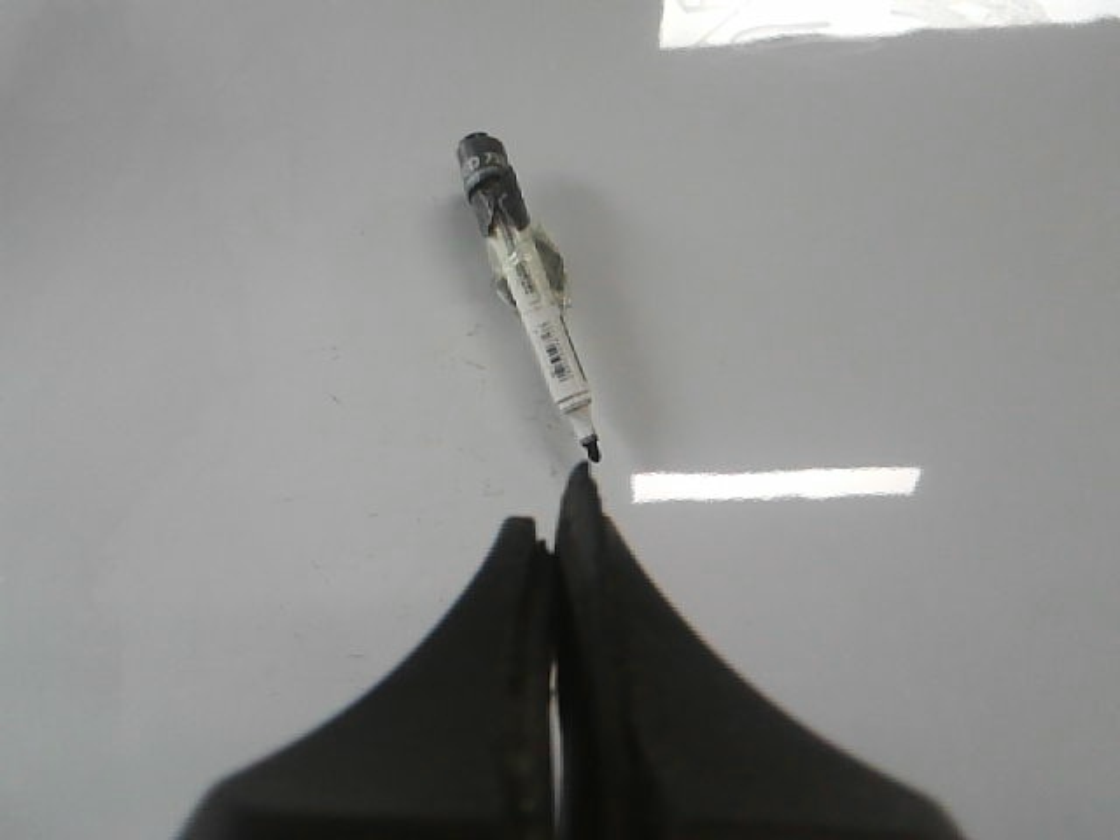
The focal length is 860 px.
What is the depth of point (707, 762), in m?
0.06
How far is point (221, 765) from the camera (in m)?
0.32
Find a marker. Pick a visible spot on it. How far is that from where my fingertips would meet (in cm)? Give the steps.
Where the fingertips would meet: at (558, 629), depth ~ 11.6 cm
Marker: at (527, 263), depth ~ 33.1 cm
Forward = object depth - fingertip depth = 33.1 - 11.6 = 21.5 cm
Right of the fingertips ~ -1.3 cm
Down from the fingertips ~ -8.0 cm
Straight-line distance = sqrt(forward**2 + right**2 + down**2) = sqrt(21.5**2 + (-1.3)**2 + (-8.0)**2) = 23.0 cm
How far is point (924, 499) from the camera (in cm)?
33.3
